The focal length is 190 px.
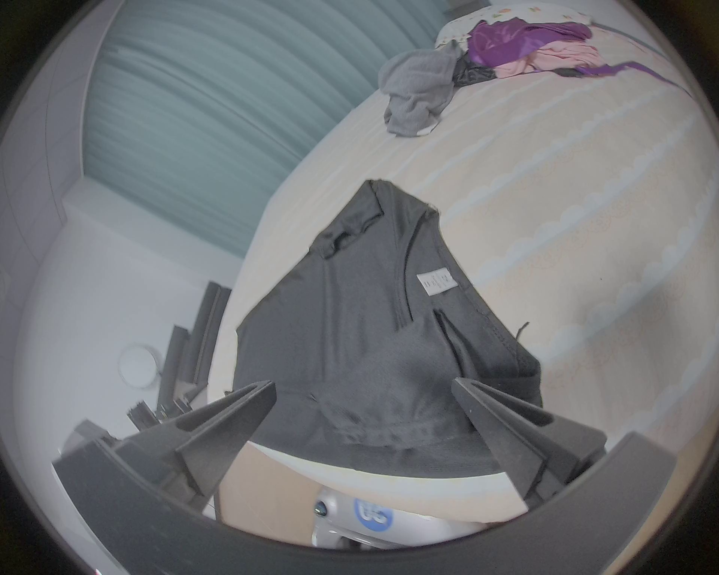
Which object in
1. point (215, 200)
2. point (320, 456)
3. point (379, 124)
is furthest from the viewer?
point (215, 200)

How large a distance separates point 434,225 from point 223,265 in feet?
8.942

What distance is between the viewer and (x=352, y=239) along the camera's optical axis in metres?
0.282

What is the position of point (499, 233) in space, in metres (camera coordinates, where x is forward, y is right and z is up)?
(0.144, 0.123, 0.048)

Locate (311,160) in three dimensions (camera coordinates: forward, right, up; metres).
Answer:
(0.884, -0.250, 0.665)

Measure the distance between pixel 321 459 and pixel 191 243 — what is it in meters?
2.791

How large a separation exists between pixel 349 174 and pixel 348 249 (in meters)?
0.250

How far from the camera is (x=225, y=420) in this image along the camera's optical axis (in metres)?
0.051

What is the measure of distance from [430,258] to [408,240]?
3.5 centimetres

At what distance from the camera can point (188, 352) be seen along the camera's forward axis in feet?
5.151

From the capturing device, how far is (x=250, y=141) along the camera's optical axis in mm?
1180

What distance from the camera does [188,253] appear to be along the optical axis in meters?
1.862

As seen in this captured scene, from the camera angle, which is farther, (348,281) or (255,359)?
(255,359)

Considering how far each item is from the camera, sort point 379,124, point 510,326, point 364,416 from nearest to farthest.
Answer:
1. point 510,326
2. point 364,416
3. point 379,124

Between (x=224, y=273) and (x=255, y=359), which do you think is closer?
(x=255, y=359)

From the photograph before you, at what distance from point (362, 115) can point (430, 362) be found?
92.7 cm

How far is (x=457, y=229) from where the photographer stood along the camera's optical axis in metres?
0.176

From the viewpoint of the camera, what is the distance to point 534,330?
0.340 feet

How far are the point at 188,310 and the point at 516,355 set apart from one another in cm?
273.9

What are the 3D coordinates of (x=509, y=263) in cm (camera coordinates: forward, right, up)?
(13.2, 12.1, 2.0)

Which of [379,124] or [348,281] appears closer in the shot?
[348,281]

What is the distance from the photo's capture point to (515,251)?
130mm

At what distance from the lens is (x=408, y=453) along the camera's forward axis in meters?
0.122
